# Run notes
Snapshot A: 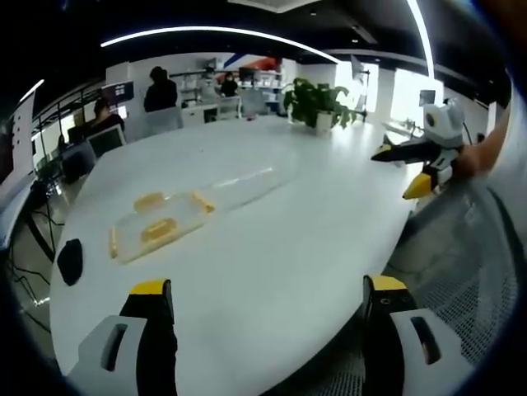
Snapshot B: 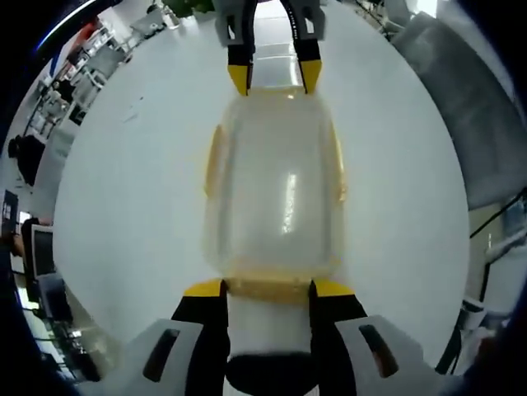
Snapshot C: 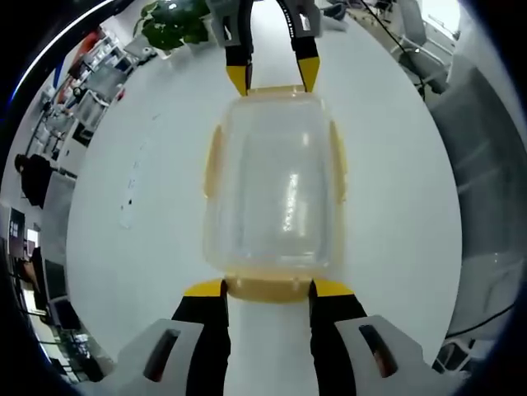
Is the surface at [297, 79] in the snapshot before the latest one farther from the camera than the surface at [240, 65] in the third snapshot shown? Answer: yes
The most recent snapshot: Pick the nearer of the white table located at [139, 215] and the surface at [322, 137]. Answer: surface at [322, 137]
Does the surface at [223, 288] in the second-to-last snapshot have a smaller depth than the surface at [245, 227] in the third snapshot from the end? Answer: yes
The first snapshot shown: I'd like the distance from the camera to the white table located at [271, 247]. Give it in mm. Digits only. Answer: 235
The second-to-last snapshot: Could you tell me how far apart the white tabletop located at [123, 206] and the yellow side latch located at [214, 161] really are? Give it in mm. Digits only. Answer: 164
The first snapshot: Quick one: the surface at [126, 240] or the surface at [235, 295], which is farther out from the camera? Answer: surface at [126, 240]
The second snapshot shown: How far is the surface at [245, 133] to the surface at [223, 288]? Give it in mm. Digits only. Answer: 148
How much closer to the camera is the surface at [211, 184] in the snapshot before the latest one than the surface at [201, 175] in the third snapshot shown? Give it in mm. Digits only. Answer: 67
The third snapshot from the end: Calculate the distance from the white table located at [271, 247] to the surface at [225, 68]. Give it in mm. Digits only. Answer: 5680
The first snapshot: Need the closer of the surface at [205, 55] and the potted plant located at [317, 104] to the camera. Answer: potted plant located at [317, 104]
